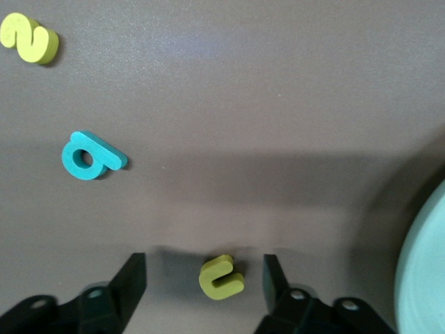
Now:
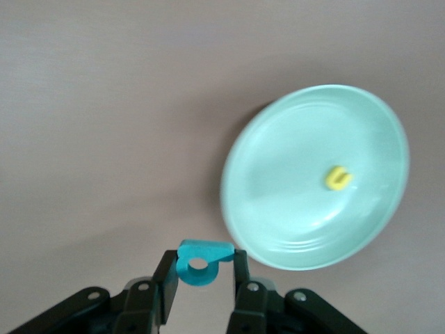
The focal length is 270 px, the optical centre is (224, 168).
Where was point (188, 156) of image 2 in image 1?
[366, 141]
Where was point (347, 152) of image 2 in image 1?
out of view
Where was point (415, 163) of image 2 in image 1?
out of view
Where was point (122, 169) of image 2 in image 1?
[254, 119]
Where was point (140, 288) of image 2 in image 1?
on the gripper
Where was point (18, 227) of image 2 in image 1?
[62, 145]
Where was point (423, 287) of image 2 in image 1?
out of view
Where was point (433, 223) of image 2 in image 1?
out of view
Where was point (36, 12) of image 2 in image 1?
out of view
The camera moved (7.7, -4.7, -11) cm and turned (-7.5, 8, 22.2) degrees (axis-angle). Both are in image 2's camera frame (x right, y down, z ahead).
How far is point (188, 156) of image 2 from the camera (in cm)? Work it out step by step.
In image 1: (366, 141)
Lens distortion: small
Corrected for the turn = (366, 141) rotated by (7.5, -8, -22.2) degrees = (299, 64)
Shift in x = 299 - 188 = 111 px
Pixels from centre = 299 - 224 = 75 px
Depth = (focal length · move right - pixels from centre · move ahead) / shift = (270 · 7.7 - 75 · (-11)) / 111 = (2079 - (-825)) / 111 = 2904 / 111 = 26.2 cm
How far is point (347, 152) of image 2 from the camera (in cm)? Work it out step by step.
In image 1: out of view, so can't triangulate
Estimated depth ≈ 28.8 cm
